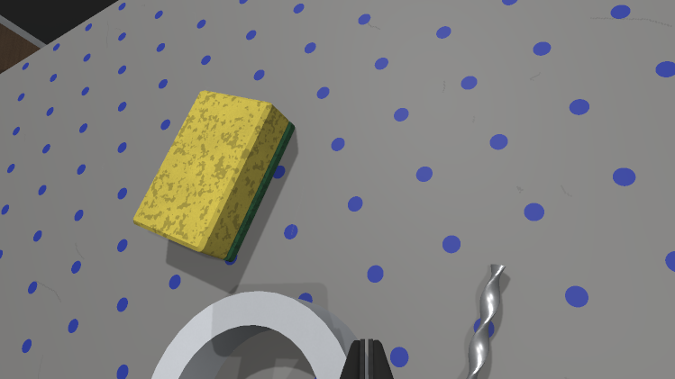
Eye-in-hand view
**Question:** Which way to the sponge seen at (216, 174) from the tool tip, left or right? Answer in JSON.
**Answer:** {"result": "left"}

**Question:** Which way to the drill bit seen at (479, 344) from the tool tip, left or right? Answer in JSON.
**Answer:** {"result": "right"}

**Question:** Which way to the spot at (617, 34) from the tool tip, left or right? Answer in JSON.
**Answer:** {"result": "right"}

**Question:** What distance separates the sponge seen at (216, 174) from the camera? I need it in millimeters. Answer in JSON.
**Answer:** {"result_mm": 215}

**Question:** Measured only along the gripper's pointing direction, how far away from the fingertips is the drill bit seen at (479, 344)? I need it in millimeters. Answer in JSON.
**Answer:** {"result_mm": 49}

**Question:** if the hand moves 200 mm straight ahead, does it still fall short of the spot at (617, 34)
Answer in JSON.
**Answer:** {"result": false}

**Question:** Am I supposed to move up or down in my camera frame to point at the spot at (617, 34)? Answer in JSON.
**Answer:** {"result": "up"}

